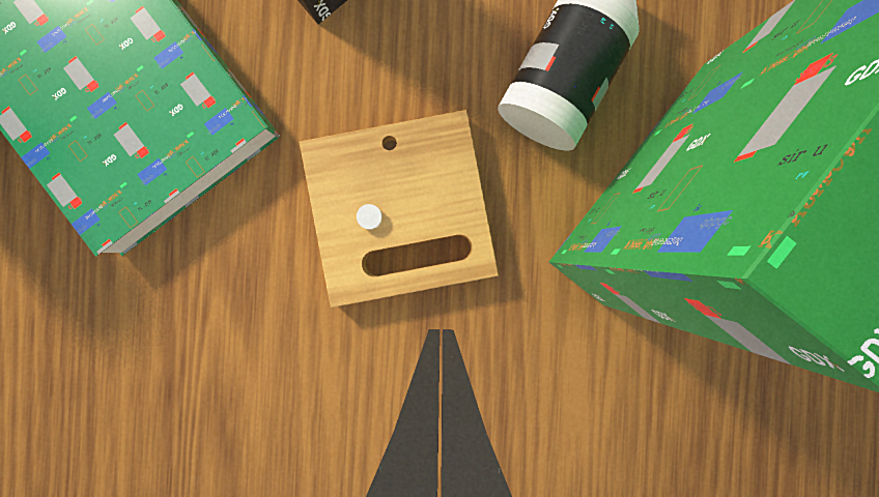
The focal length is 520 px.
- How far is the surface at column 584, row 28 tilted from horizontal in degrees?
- about 11°
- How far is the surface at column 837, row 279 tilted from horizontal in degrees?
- about 0°
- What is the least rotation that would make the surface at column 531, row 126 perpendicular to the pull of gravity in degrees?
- about 90°
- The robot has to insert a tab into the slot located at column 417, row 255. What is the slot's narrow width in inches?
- about 0.7 inches
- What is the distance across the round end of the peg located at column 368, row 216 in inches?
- about 0.6 inches
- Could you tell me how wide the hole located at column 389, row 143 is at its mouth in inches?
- about 0.4 inches
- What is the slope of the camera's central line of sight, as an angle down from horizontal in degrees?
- about 90°
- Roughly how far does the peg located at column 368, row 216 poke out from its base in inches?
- about 0.3 inches
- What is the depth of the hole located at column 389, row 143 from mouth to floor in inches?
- about 0.6 inches
